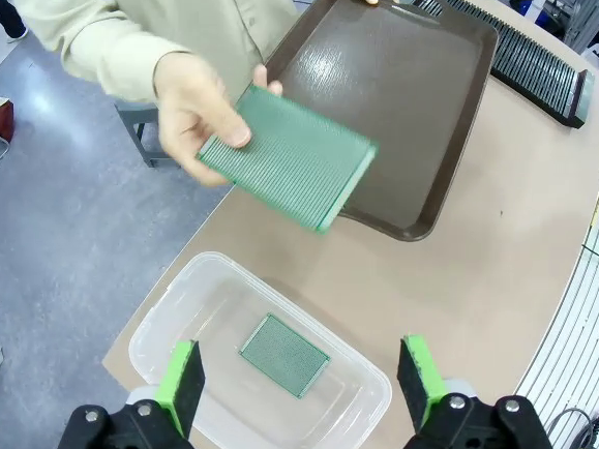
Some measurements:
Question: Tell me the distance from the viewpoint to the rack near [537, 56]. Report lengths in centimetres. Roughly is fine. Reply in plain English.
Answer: It's 67 centimeters away.

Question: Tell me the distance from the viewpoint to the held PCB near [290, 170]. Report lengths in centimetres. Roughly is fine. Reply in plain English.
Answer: It's 29 centimeters away.

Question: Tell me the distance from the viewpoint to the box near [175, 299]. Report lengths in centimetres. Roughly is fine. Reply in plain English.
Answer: It's 51 centimeters away.

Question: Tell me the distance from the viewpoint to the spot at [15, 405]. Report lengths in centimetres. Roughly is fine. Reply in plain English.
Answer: It's 129 centimeters away.

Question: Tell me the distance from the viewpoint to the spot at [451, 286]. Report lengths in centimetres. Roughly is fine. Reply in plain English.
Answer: It's 56 centimeters away.

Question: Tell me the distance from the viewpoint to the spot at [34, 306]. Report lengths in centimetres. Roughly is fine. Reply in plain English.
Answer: It's 143 centimeters away.

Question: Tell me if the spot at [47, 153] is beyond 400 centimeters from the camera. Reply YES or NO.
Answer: NO

